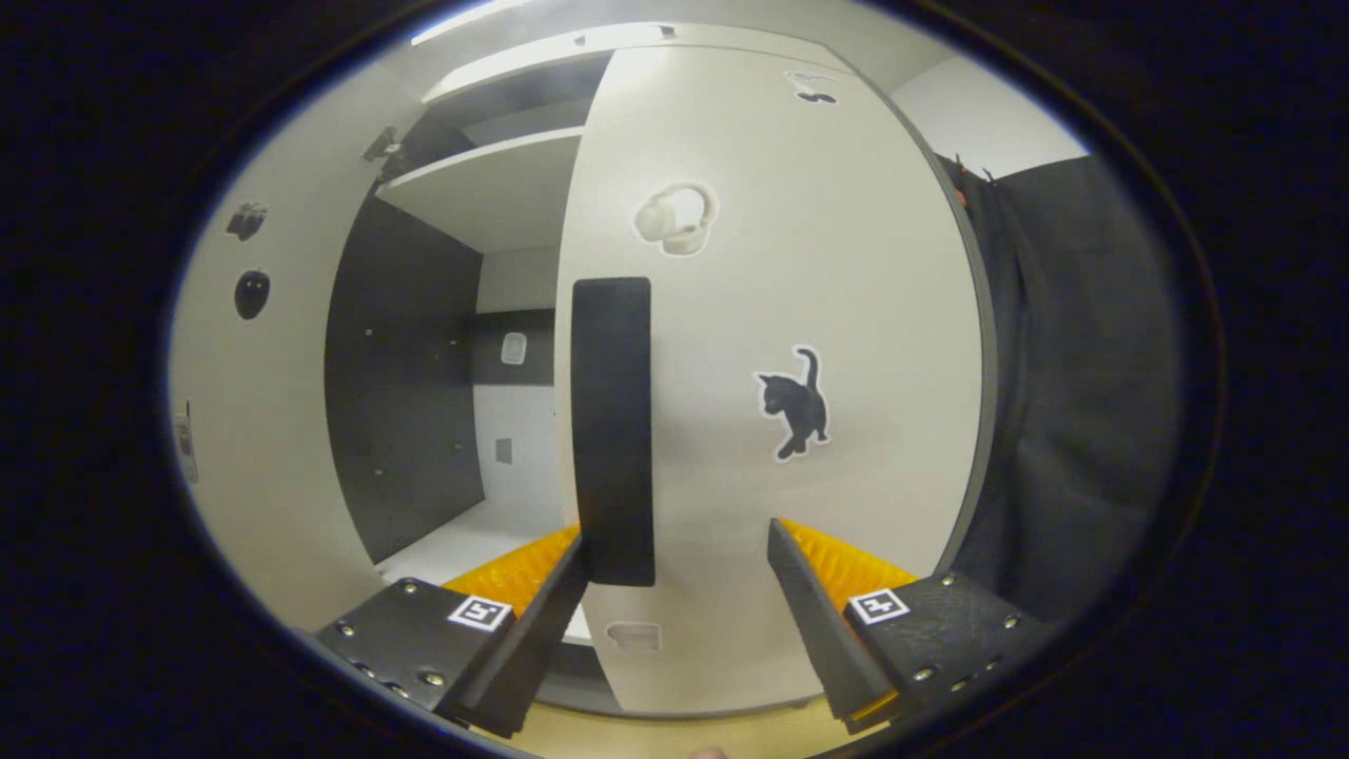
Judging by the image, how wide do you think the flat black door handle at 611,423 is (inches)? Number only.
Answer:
1.2
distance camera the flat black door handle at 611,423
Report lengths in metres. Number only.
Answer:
0.121
